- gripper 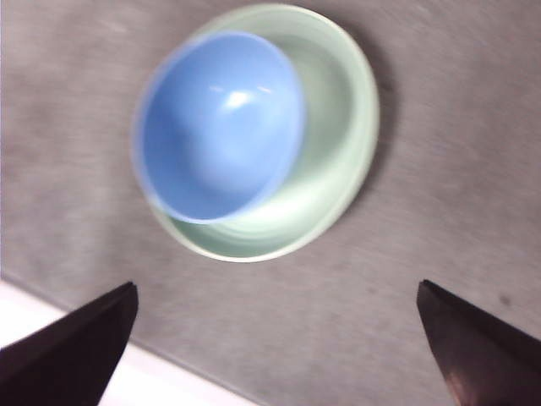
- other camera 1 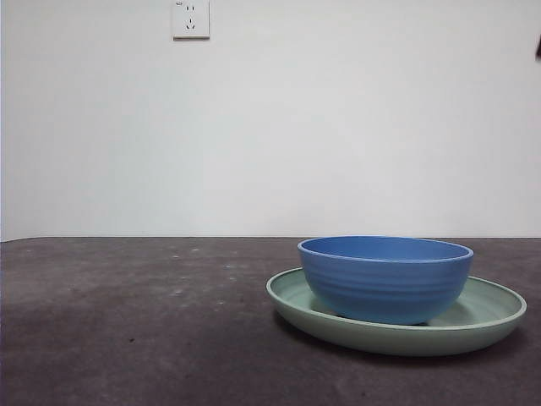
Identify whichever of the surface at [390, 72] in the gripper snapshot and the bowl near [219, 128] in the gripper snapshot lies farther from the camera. bowl near [219, 128] in the gripper snapshot
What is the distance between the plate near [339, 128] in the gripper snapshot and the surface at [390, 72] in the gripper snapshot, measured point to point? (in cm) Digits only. 5.4
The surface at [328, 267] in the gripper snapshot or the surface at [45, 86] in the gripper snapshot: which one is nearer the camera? surface at [328, 267] in the gripper snapshot
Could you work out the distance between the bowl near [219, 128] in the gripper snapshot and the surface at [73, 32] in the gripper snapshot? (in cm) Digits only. 23.3
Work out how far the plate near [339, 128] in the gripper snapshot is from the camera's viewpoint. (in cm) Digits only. 29.0
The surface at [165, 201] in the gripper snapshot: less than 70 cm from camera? yes
